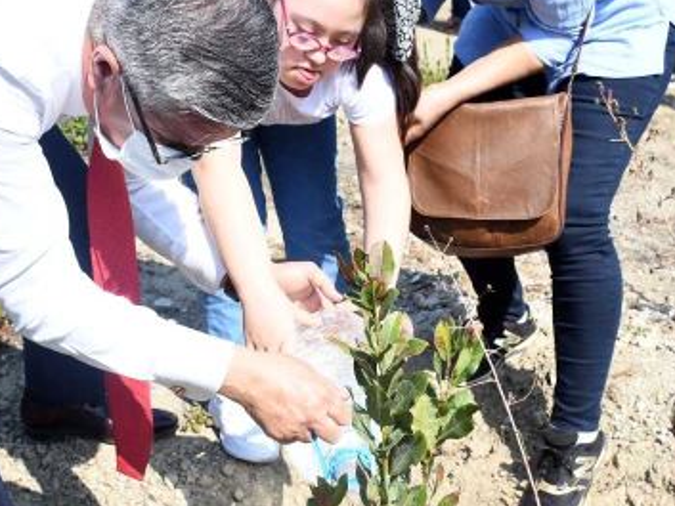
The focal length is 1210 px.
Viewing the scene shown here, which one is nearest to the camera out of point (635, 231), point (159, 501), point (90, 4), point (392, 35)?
point (90, 4)

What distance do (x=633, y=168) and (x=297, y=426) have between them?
3.46 meters

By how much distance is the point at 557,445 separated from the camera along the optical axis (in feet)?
9.68

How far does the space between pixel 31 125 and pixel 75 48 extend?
14 cm

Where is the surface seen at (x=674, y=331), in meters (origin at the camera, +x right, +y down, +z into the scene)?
(1.03, 0.24, 3.65)

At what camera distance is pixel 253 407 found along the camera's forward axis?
2050 millimetres

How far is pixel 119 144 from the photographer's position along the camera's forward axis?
6.94 ft

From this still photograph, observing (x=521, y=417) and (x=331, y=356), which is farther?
(x=521, y=417)

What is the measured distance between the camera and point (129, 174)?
2537 millimetres

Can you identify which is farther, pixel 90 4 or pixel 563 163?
pixel 563 163

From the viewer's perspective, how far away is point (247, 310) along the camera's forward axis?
243 centimetres

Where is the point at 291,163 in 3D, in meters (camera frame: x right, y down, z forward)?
(-0.11, -0.22, 3.05)

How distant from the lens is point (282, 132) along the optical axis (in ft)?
9.79

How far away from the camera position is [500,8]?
2.91 meters

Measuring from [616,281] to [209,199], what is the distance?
99cm

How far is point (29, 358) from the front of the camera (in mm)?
3111

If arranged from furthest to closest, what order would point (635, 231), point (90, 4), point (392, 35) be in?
point (635, 231) → point (392, 35) → point (90, 4)

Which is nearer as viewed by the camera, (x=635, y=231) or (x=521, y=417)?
(x=521, y=417)

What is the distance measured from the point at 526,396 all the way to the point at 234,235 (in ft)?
4.02

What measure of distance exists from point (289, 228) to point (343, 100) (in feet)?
2.33

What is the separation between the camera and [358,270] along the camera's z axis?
1.78m

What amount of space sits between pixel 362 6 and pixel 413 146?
59 cm

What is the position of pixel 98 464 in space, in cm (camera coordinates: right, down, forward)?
(-62, 55, 315)
